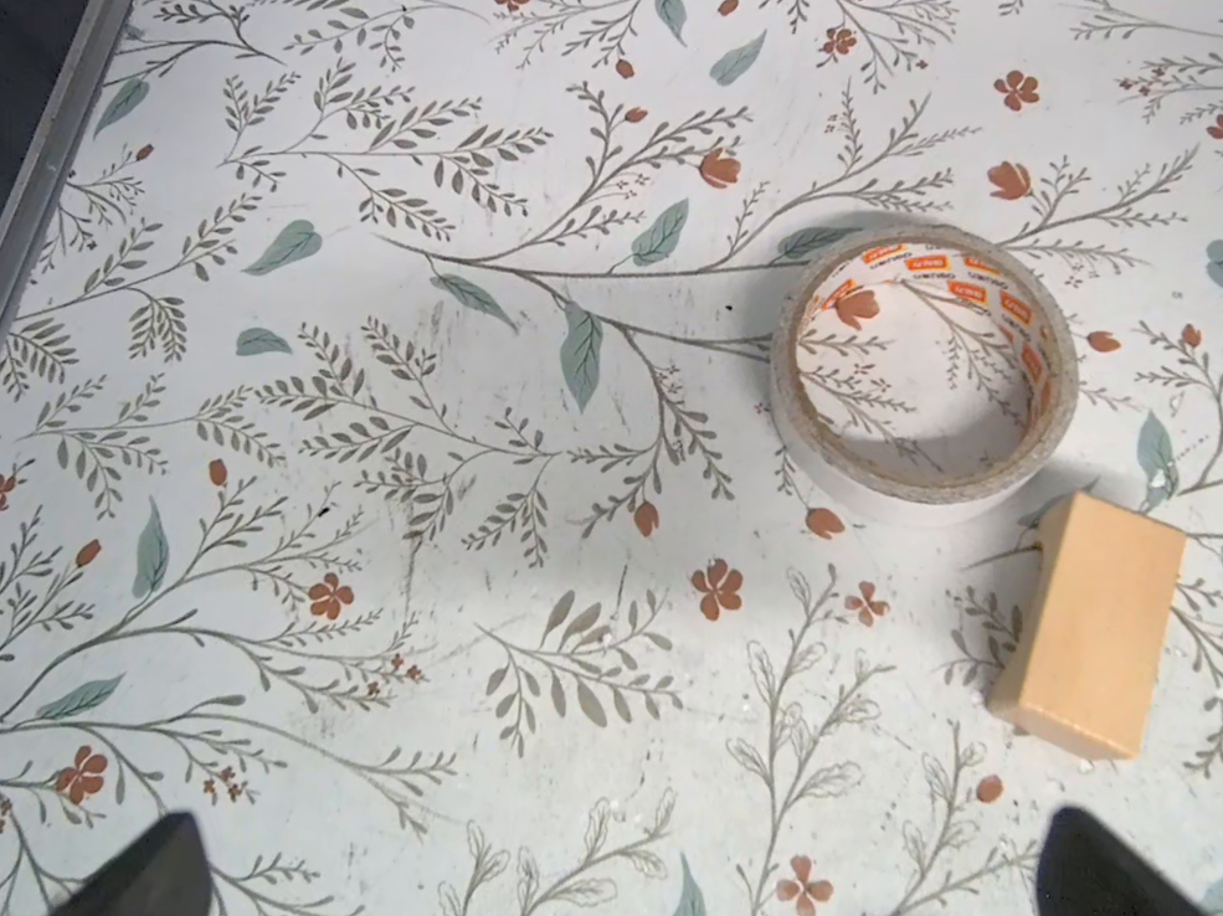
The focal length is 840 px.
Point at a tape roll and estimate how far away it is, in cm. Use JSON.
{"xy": [921, 358], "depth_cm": 28.6}
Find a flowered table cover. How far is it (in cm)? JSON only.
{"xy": [391, 570], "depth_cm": 28.1}
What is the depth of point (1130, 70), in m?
0.319
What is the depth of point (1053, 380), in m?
0.254
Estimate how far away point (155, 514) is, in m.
0.299
